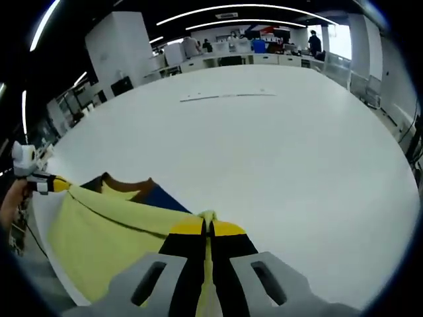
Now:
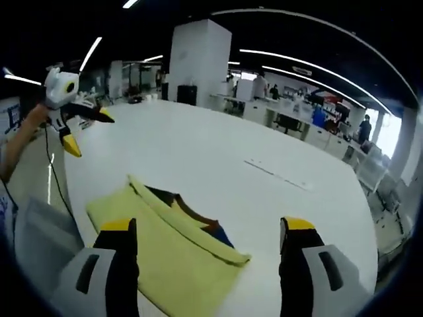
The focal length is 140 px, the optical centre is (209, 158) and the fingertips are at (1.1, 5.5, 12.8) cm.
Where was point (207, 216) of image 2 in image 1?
[138, 179]
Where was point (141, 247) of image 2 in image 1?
[81, 257]
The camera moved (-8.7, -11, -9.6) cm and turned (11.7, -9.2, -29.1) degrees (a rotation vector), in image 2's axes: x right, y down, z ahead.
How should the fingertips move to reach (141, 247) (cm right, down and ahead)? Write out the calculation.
Same point in image 1: (81, 257)
Lens distortion: too large to triangulate
Depth by eye ≈ 20.5 cm
Right of the camera ≈ -13.0 cm
Down from the camera ≈ 17.0 cm
From the fingertips = (right, down, depth) - fingertips = (-13.0, 17.0, 20.5) - (1.1, 5.5, 12.8) = (-14.1, 11.5, 7.7) cm
Would closing now pinch that exact spot? no
